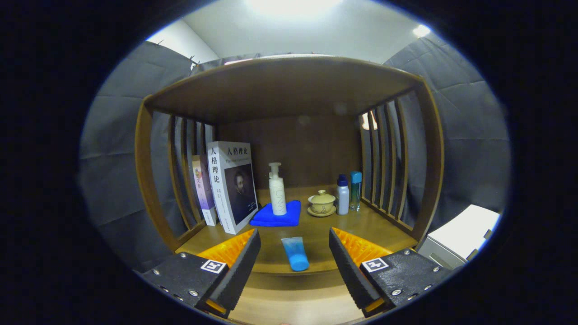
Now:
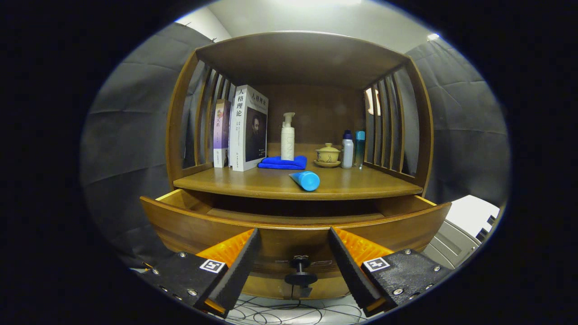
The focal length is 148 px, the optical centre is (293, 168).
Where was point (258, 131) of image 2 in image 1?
[243, 188]
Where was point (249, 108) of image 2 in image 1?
[227, 169]
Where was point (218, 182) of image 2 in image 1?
hidden
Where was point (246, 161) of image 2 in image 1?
[237, 224]
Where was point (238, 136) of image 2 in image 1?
[221, 204]
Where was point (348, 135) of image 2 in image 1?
[343, 182]
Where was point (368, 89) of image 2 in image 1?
[364, 114]
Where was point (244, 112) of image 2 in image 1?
[221, 176]
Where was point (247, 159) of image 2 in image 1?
[237, 221]
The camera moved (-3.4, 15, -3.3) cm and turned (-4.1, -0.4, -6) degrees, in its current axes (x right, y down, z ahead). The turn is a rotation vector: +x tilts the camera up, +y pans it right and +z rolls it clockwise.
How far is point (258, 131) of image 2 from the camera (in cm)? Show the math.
Match in image 1: (243, 188)
Lens distortion: too large to triangulate
Depth by eye ≈ 44.0 cm
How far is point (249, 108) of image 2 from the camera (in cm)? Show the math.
Match in image 1: (227, 169)
Lens distortion: too large to triangulate
Depth by eye ≈ 36.4 cm
